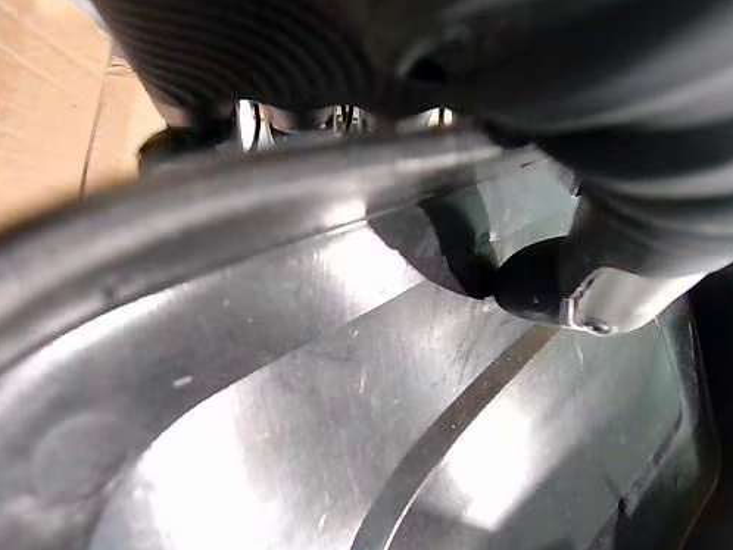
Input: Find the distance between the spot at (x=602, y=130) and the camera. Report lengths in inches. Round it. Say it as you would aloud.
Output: Two inches
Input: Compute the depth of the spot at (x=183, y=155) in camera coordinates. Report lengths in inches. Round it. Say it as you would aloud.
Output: Four inches
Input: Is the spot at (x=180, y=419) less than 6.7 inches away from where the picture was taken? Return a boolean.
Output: True
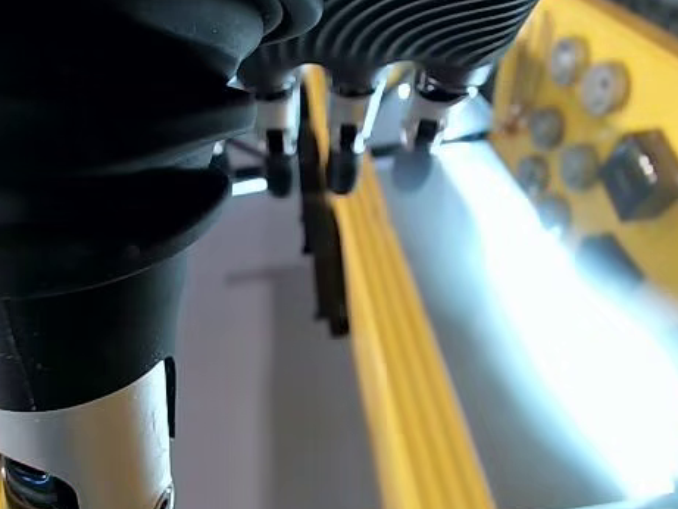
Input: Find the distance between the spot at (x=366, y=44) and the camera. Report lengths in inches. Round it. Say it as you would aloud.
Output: Five inches
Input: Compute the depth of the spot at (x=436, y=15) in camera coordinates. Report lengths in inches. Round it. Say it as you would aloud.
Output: Four inches
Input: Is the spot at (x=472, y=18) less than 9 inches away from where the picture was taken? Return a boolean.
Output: True
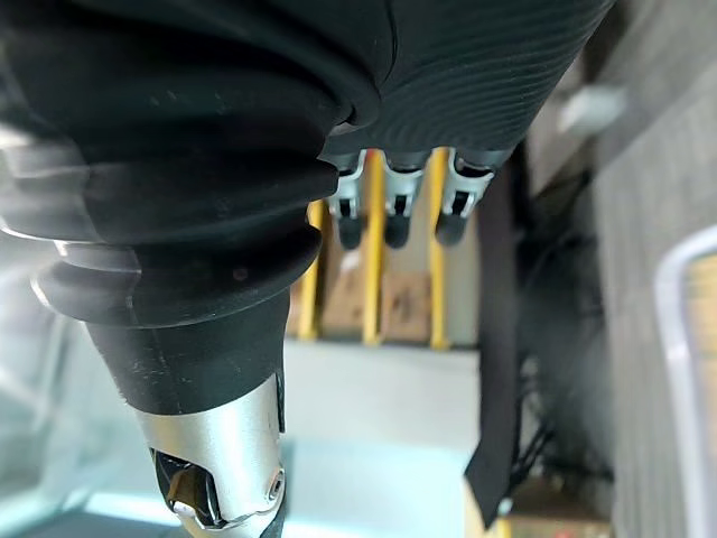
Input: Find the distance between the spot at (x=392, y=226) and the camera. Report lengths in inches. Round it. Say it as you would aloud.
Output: Six inches
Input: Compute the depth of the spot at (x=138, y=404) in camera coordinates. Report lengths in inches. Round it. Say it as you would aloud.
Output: Three inches
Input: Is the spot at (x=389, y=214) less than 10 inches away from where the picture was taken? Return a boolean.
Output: True
